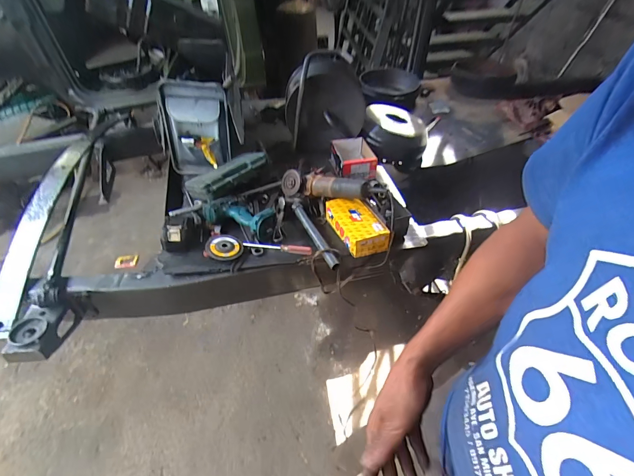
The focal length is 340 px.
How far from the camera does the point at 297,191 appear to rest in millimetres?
1044

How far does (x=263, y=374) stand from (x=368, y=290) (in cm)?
57.0

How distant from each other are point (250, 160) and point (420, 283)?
0.630m

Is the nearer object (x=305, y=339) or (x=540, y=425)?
(x=540, y=425)

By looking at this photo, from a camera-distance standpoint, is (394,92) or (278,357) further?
(394,92)

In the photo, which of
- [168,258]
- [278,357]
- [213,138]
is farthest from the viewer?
[278,357]

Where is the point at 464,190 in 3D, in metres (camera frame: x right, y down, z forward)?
(0.631, -0.204, 1.476)

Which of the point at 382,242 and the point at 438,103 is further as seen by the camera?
the point at 438,103

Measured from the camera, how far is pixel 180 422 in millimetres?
1235

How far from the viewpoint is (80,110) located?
6.168 ft

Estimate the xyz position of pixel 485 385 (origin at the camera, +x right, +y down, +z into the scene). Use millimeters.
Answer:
(157, 138, 321)

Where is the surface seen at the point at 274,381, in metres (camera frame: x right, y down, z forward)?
(-0.168, 0.562, 1.350)

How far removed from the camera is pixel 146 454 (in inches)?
46.26

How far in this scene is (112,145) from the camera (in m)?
1.402

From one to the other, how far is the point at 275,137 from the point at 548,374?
133.5 centimetres

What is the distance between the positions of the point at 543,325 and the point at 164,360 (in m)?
1.481

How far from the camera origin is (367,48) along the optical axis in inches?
101.15

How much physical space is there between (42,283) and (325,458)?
3.264 feet

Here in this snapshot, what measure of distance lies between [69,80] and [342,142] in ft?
5.043

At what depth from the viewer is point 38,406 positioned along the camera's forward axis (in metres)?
1.317

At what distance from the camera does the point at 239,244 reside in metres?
0.911

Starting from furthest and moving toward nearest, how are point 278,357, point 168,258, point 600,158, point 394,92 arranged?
point 394,92
point 278,357
point 168,258
point 600,158

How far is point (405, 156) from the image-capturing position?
4.232 feet
